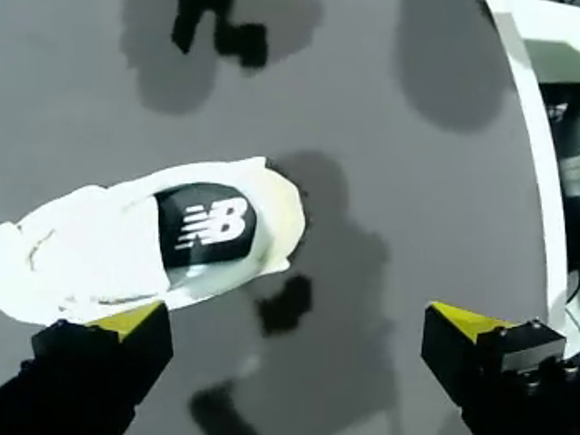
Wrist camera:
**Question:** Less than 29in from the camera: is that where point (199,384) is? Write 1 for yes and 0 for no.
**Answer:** 1

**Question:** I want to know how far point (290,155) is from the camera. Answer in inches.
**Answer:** 11.6in

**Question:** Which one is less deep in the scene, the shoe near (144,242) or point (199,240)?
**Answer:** the shoe near (144,242)

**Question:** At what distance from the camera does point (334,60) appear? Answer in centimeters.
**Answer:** 29.7cm

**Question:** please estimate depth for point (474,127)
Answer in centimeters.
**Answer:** 30.8cm

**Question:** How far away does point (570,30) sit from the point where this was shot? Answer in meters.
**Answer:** 0.560m

